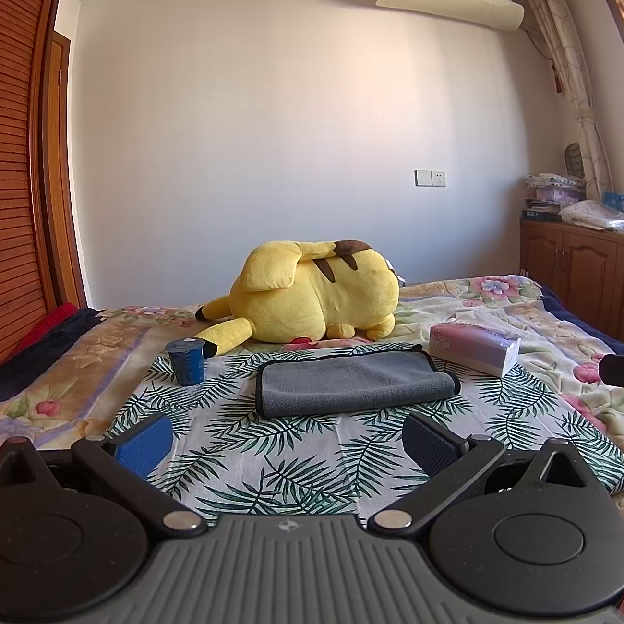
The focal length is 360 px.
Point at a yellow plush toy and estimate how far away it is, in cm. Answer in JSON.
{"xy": [316, 297], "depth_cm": 75.0}
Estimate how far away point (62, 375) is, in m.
0.576
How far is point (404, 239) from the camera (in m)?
1.690
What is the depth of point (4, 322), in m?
0.606
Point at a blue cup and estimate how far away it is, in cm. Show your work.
Pixel: (187, 361)
Edges: (185, 338), (185, 386)
Apparent span = 386 - 338 = 48 px
Actual span ~ 7.8 cm
Distance from the camera = focal length * actual span / apparent span = 360 * 7.8 / 48 = 58.5 cm
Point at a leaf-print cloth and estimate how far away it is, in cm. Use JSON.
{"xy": [286, 456], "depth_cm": 38.5}
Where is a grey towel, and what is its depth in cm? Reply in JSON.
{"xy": [354, 384], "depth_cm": 51.3}
